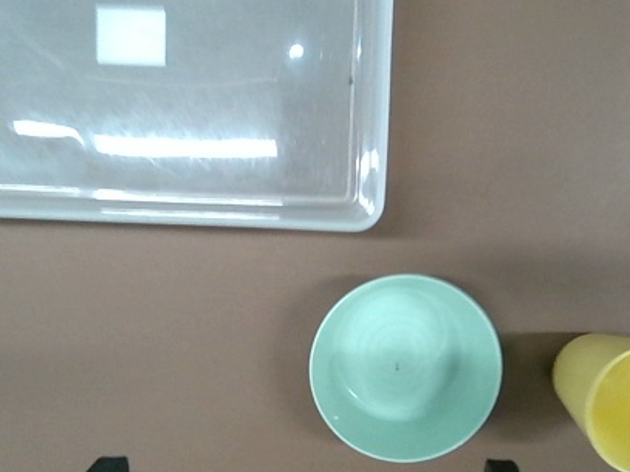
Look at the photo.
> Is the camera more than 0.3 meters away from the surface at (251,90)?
Yes
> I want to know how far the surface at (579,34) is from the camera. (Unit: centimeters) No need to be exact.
It's about 39 centimeters away.
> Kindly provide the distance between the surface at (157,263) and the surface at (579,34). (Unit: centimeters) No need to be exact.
Estimated: 32 centimeters.
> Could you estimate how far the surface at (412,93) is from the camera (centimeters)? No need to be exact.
Roughly 40 centimeters.
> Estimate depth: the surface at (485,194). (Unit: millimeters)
Looks like 403 millimeters.
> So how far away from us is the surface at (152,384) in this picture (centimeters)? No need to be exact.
Estimated at 42 centimeters.
